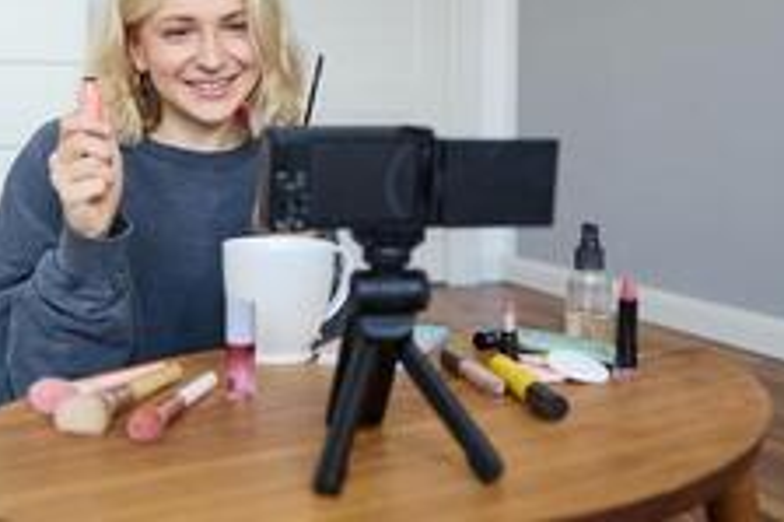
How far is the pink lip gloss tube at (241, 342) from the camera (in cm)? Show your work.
Opposite edges: (240, 298), (240, 399)
Actual size across the line of sight ≈ 6.4 cm
Size in pixels = 399 - 298 = 101 px
Focal length ≈ 1010 px
Distance from the camera = focal length * actual size / size in pixels = 1010 * 6.4 / 101 = 64.0 cm
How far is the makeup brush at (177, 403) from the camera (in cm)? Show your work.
Opposite edges: (126, 434), (220, 382)
Actual size across the line of sight ≈ 5.9 cm
Size in pixels = sqrt((220 - 126)^2 + (434 - 382)^2) = 107 px
Distance from the camera = focal length * actual size / size in pixels = 1010 * 5.9 / 107 = 55.7 cm
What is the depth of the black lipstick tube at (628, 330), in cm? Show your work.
Opposite edges: (627, 278), (626, 372)
Actual size across the line of sight ≈ 6.6 cm
Size in pixels = sqrt((627 - 626)^2 + (372 - 278)^2) = 94 px
Distance from the camera = focal length * actual size / size in pixels = 1010 * 6.6 / 94 = 70.9 cm
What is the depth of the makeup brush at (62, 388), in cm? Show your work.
Opposite edges: (37, 412), (167, 360)
Actual size across the line of sight ≈ 8.0 cm
Size in pixels = sqrt((167 - 37)^2 + (412 - 360)^2) = 140 px
Distance from the camera = focal length * actual size / size in pixels = 1010 * 8.0 / 140 = 57.7 cm
